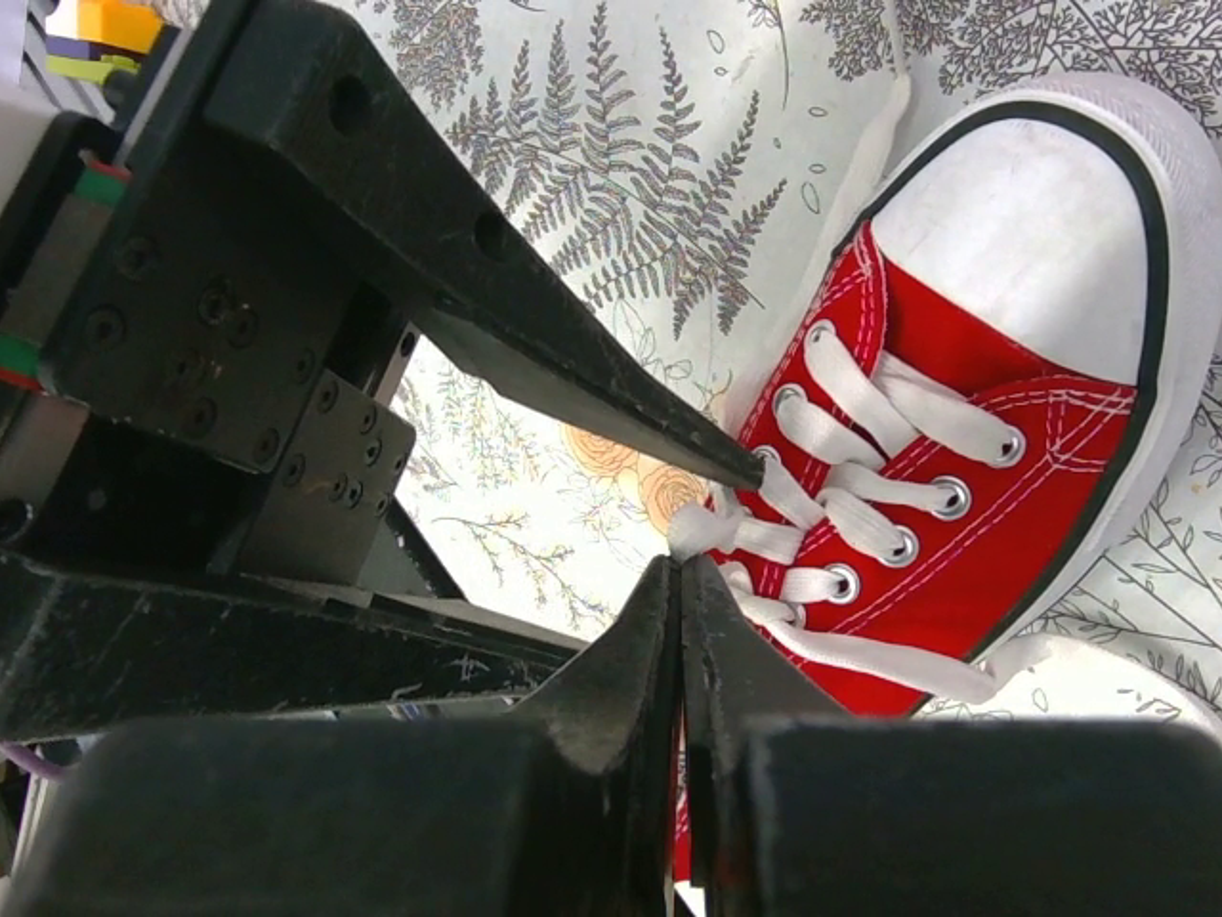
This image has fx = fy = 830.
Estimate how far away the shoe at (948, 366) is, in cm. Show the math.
Physical size ≈ 8.4 cm
Edge pixels: (822, 289), (1152, 492)
Size in pixels = √((1152 - 822)² + (492 - 289)²) = 387 px
Depth = focal length × physical size / size in pixels = 830 × 8.4 / 387 = 18.0 cm
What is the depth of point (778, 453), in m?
0.197
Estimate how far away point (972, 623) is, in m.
0.193
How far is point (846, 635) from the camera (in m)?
0.195
